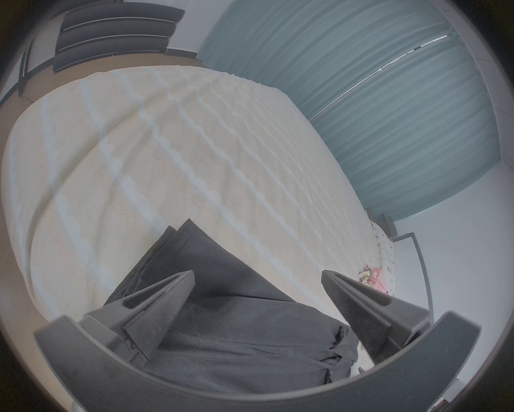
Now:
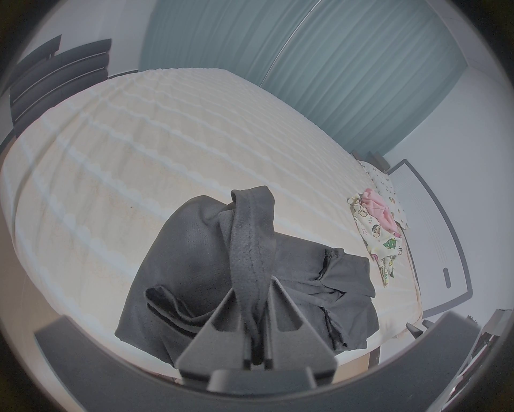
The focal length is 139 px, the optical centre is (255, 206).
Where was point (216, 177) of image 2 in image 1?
[292, 266]
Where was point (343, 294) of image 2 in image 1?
[340, 358]
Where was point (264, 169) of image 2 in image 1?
[319, 251]
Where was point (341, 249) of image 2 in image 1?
[349, 327]
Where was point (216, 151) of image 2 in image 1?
[293, 230]
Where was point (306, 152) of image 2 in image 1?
[342, 222]
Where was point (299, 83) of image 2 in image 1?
[346, 131]
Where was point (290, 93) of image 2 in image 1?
[334, 137]
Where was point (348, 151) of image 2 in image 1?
[365, 207]
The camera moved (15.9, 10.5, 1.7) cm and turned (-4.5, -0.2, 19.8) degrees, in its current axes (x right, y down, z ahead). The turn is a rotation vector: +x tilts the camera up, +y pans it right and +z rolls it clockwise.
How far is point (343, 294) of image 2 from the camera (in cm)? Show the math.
Match in image 1: (340, 358)
Lens distortion: too large to triangulate
Depth by eye ≈ 19.6 cm
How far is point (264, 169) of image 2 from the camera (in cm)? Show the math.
Match in image 1: (319, 251)
Lens distortion: too large to triangulate
Depth by eye ≈ 29.7 cm
